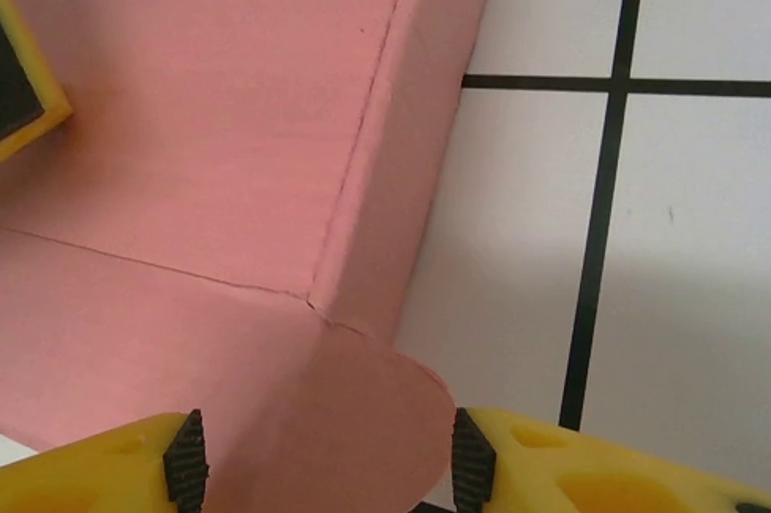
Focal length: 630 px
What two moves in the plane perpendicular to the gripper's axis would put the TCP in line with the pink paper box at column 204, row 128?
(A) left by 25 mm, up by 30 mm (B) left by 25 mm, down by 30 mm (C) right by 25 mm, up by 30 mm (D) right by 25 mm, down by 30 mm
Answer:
A
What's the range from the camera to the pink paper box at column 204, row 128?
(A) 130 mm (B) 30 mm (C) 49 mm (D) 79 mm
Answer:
A
